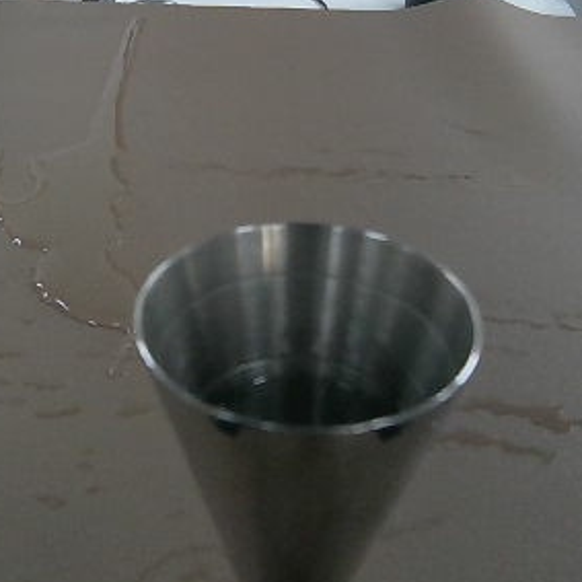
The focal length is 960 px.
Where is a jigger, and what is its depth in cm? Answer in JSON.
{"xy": [305, 348], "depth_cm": 15.3}
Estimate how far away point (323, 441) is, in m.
0.112
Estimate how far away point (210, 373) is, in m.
0.148
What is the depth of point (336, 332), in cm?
15.2
